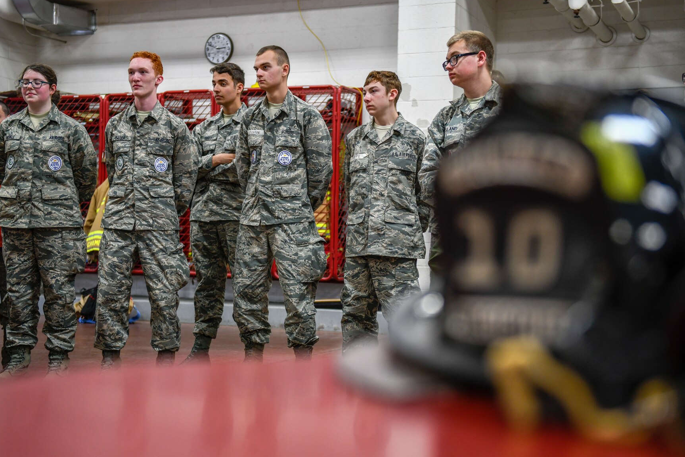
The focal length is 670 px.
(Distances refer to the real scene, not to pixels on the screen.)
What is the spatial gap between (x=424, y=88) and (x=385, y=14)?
1.49m

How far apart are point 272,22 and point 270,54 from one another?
3852mm

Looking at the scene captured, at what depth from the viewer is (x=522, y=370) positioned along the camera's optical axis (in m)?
0.44

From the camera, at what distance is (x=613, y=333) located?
447 mm

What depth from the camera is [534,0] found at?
6554 millimetres

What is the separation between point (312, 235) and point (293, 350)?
2.99 ft

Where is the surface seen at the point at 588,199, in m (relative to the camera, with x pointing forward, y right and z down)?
(0.46, 0.17, -0.02)

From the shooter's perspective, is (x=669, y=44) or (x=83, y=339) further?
(x=669, y=44)

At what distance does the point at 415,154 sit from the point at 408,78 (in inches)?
91.2

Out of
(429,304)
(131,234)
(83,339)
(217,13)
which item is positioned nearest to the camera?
(429,304)

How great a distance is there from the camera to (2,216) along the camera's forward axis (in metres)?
3.51

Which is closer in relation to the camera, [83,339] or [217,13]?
[83,339]

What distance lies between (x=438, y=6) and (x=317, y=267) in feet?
10.6

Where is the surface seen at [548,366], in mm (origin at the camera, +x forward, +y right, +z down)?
(440, 136, 91)

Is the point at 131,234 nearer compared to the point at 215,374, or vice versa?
the point at 215,374

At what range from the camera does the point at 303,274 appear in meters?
3.55

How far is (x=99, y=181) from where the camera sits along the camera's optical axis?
706cm

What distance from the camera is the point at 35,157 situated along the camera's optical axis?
11.6 feet

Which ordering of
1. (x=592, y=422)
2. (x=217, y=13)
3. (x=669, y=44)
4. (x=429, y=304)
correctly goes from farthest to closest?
(x=217, y=13) > (x=669, y=44) > (x=429, y=304) > (x=592, y=422)

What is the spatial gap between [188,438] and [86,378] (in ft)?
0.62

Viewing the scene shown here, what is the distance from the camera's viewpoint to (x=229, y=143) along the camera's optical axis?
4.21 m

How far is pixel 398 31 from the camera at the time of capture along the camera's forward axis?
6334mm

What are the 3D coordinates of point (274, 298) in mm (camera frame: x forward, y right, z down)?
(6399, -656, 671)
